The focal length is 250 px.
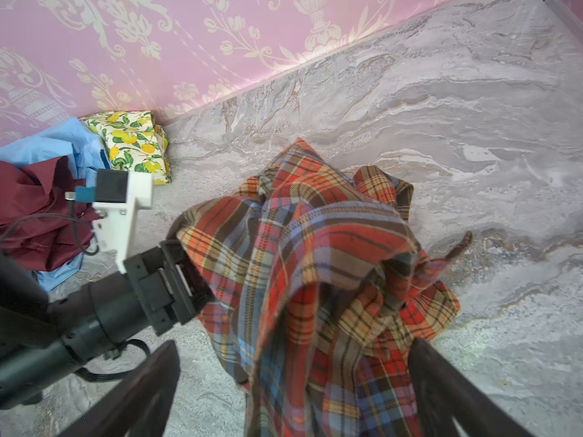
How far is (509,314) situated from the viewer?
0.224 meters

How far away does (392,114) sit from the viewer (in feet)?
1.100

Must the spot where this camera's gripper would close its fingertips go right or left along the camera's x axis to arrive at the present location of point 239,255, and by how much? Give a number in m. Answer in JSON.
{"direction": "left", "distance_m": 0.037}

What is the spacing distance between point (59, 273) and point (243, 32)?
50.4 centimetres

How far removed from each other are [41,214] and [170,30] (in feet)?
1.118

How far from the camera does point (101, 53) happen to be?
40.5 cm

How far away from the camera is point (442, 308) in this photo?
0.227m

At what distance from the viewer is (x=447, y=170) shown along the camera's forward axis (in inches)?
11.21

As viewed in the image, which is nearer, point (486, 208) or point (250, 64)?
point (486, 208)

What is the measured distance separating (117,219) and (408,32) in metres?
0.461

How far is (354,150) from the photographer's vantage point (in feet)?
1.101

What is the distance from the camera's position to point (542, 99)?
276mm

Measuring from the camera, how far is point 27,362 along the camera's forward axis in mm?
176

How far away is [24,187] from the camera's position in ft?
1.306

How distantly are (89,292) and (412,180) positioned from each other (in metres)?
0.343

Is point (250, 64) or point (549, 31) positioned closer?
point (549, 31)

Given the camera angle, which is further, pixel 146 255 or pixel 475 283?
pixel 475 283

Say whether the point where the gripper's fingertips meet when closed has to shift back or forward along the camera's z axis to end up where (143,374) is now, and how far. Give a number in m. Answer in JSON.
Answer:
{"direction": "back", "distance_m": 0.017}

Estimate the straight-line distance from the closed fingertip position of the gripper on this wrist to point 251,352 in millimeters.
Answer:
75

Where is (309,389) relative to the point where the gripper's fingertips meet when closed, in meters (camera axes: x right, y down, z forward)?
(0.011, 0.035, 0.034)

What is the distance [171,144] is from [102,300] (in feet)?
1.153

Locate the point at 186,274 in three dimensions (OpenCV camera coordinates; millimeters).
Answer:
(-91, 45, 213)

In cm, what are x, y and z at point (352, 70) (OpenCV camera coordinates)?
(9.7, -22.0, 38.6)

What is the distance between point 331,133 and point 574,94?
269 mm

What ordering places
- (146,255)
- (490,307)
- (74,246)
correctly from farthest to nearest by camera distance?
(74,246), (490,307), (146,255)

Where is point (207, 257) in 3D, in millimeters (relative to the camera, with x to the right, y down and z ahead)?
(-62, 27, 183)

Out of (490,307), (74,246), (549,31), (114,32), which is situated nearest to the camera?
(490,307)
